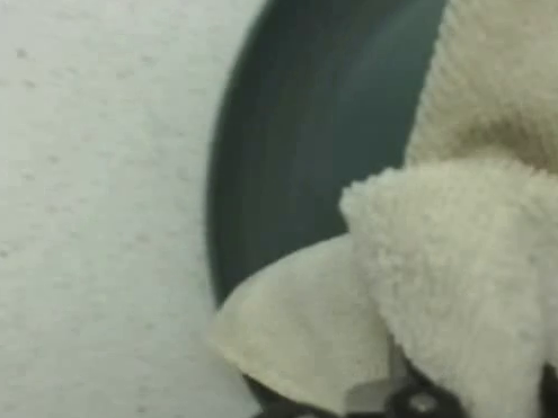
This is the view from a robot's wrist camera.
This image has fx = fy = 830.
What is the depth value of the point at <554, 269>?
Answer: 14.1 centimeters.
Distance, the point at <390, 246> to the point at <174, 113>?
Answer: 15.2 centimeters.
depth from camera for the point at <174, 113>
Answer: 28.0 centimeters.
Depth estimate for the point at <536, 372>, please.
Answer: 13.3 centimeters.
What's the range from the camera to the point at <404, 410>?
Answer: 12.4 centimeters.
What's farther from the viewpoint: the point at <326, 388> or the point at <390, 246>?
Answer: The point at <326, 388>.
Tell me the distance from the viewpoint to the point at <399, 394>.
Answer: 12.9 centimeters.
Based on this photo, what's the distance between the point at <554, 269> and the point at <326, 388>?
Answer: 5.7 centimeters.
